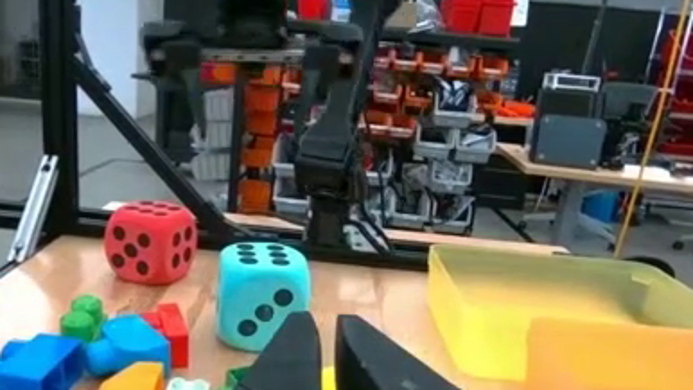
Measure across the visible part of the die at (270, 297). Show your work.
Physical size: about 8.1 cm
Edges: (218, 297), (309, 297)
Size in the image = 309 - 218 = 91 px
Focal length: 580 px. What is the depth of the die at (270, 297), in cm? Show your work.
Depth = focal length * physical size / size in the image = 580 * 8.1 / 91 = 51.6 cm
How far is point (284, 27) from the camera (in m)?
0.481
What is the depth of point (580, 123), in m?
2.203
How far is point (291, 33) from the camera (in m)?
0.491
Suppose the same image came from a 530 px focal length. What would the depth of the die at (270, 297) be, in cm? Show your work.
Depth = focal length * physical size / size in the image = 530 * 8.1 / 91 = 47.2 cm
